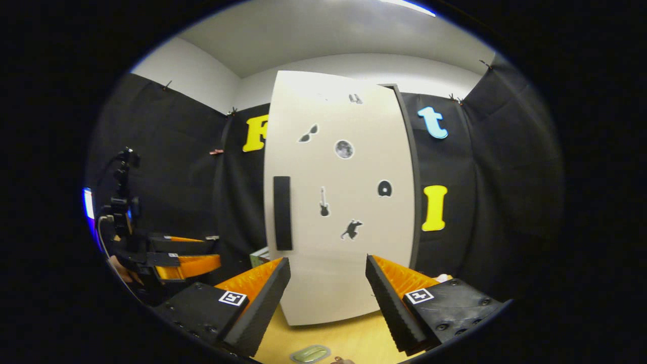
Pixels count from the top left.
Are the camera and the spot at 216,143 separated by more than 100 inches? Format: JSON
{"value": false}
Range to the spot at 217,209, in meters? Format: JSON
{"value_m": 0.996}
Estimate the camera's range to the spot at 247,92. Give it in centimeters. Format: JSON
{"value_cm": 123.5}
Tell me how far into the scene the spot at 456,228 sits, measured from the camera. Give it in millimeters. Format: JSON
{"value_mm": 713}
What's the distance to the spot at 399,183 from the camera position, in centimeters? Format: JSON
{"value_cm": 35.9}
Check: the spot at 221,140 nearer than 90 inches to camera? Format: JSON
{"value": true}
